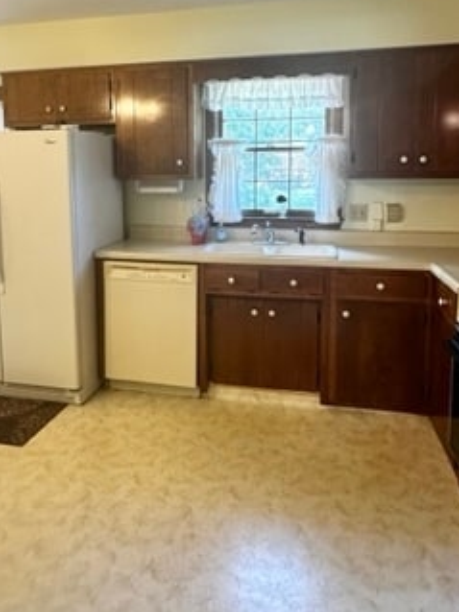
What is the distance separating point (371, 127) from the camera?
338 cm

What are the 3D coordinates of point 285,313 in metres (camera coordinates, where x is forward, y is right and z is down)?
(3.43, 0.33, 0.02)

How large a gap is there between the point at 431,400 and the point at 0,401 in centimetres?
259

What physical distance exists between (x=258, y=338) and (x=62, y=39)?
2458mm

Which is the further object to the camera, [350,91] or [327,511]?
[350,91]

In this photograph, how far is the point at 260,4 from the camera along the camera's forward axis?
10.9 feet

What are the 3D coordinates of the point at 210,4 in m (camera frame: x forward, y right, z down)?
(3.32, -0.12, -1.96)

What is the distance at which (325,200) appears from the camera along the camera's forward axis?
11.9 ft

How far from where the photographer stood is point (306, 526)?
2.51m

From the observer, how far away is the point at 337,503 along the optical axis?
2663 mm

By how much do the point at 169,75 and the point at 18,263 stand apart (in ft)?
5.19

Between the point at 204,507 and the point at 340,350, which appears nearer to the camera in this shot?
the point at 204,507

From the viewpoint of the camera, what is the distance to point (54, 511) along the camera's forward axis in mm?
2535

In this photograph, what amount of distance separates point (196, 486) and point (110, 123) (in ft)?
7.81

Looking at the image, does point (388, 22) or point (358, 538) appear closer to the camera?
point (358, 538)

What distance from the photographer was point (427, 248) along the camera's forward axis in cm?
360

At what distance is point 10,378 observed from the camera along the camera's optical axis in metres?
3.63

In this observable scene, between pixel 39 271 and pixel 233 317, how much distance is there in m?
1.24

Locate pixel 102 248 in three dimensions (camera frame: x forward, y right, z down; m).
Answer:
(3.63, -0.85, -0.40)

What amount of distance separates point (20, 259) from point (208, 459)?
64.8 inches

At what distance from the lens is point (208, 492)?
8.91ft
